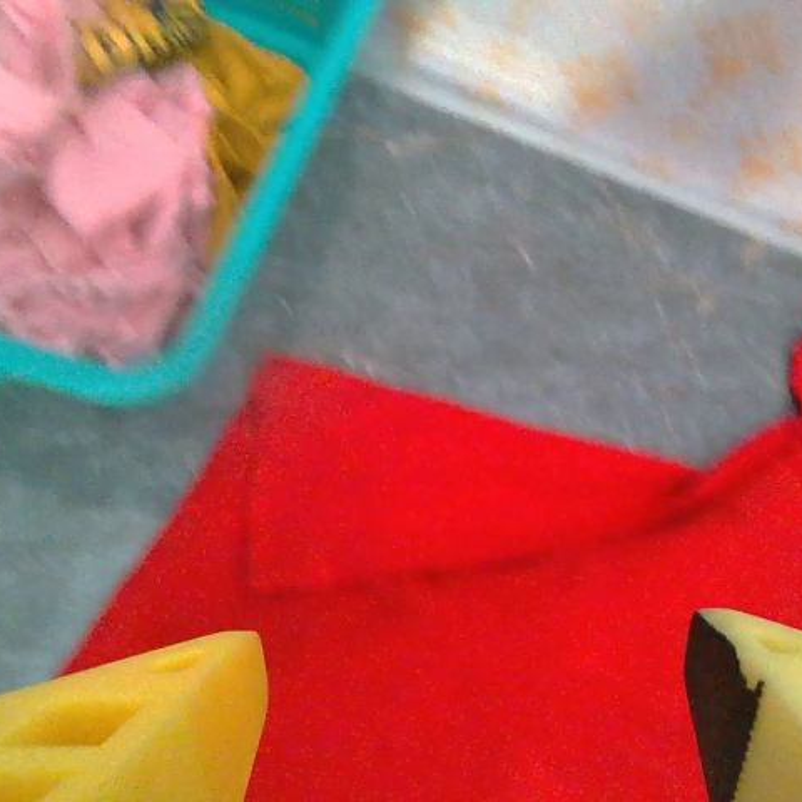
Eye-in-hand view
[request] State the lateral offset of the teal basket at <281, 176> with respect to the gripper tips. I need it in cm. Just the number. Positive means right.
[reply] -8.2
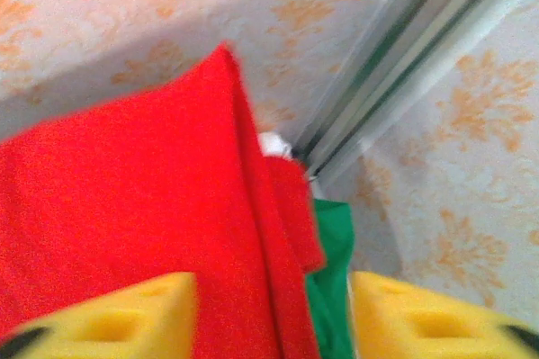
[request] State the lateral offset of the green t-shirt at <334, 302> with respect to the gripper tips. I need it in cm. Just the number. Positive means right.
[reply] 4.0
